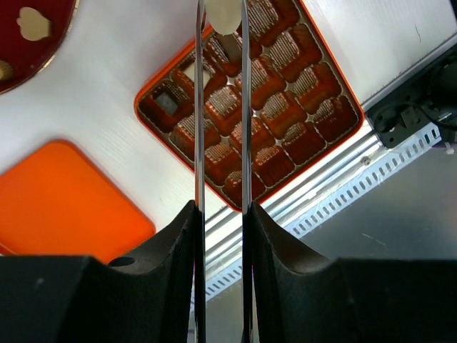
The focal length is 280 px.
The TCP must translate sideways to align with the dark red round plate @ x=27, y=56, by 196 mm left.
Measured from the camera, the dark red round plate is 276 mm away.
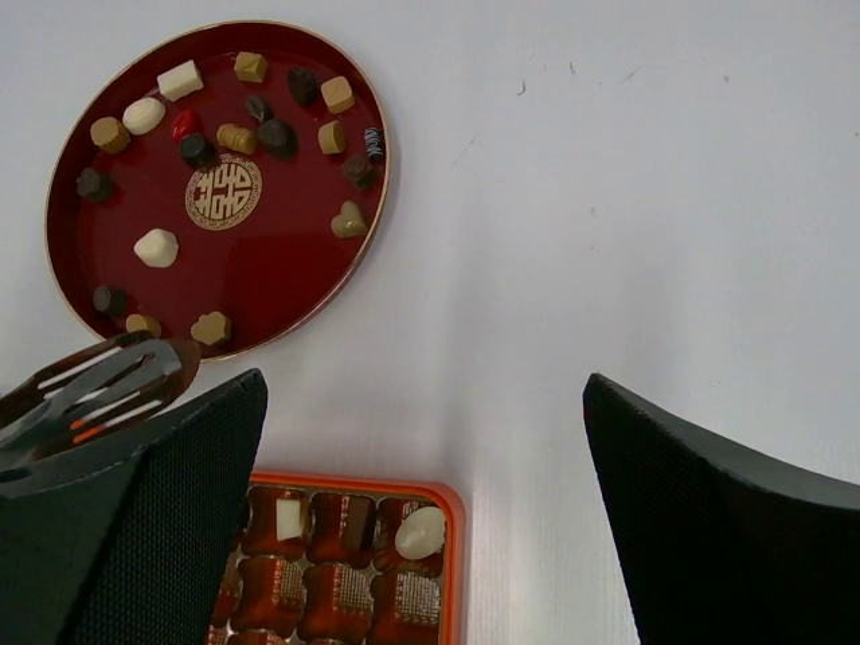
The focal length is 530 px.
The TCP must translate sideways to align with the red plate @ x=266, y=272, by 129 mm left.
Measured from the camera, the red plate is 416 mm away.
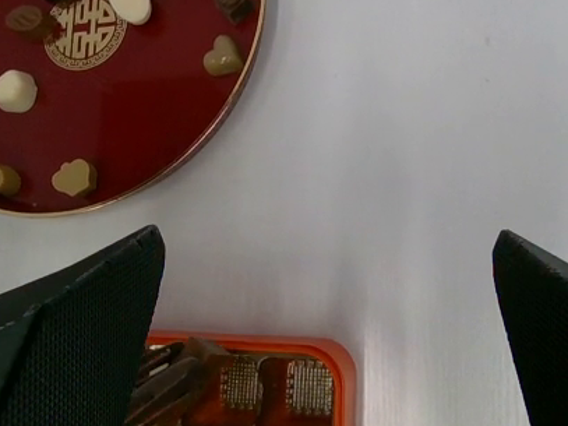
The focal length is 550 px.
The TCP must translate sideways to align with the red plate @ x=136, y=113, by 143 mm left.
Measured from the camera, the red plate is 395 mm away.
